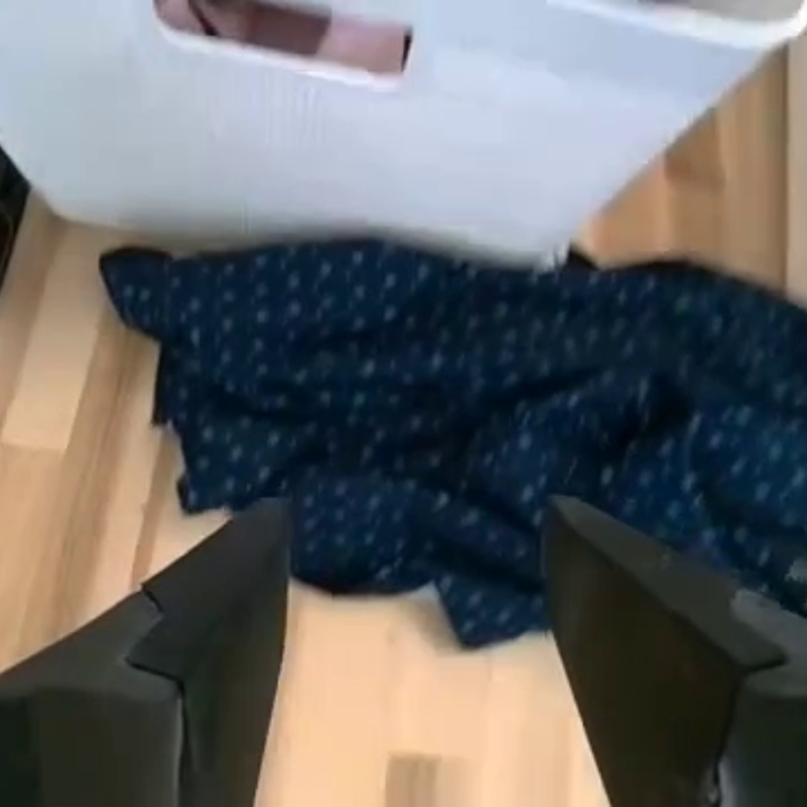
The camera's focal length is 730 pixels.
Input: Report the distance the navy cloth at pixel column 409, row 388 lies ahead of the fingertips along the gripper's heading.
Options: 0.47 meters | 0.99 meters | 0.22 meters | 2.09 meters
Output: 0.22 meters
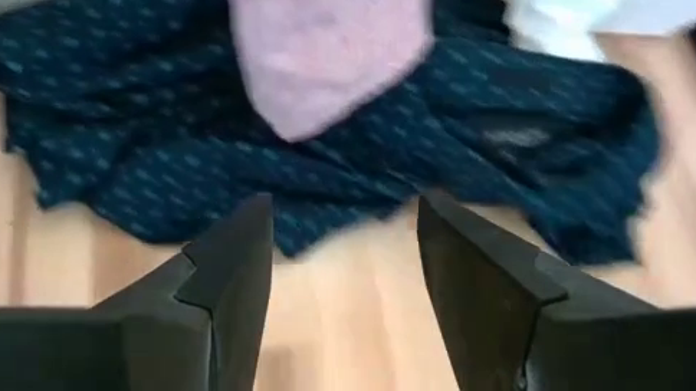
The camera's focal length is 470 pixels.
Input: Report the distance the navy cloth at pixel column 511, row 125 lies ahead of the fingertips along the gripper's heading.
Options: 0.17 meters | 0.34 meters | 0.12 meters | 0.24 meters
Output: 0.17 meters
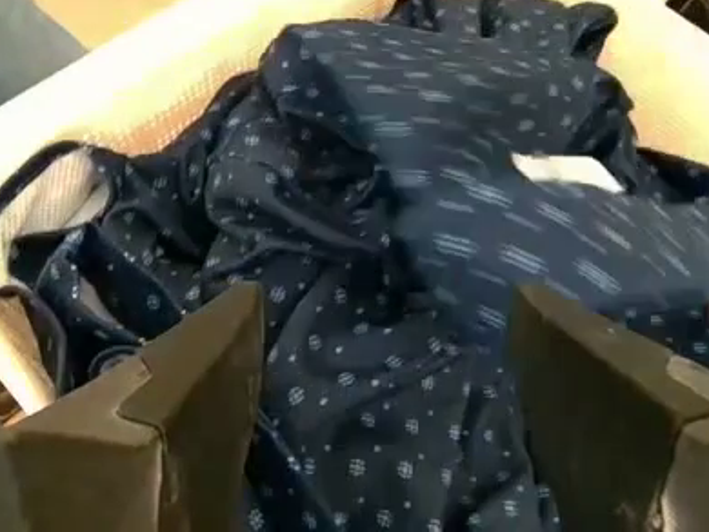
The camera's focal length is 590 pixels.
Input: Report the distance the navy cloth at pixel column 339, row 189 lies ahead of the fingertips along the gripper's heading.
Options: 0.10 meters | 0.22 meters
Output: 0.10 meters
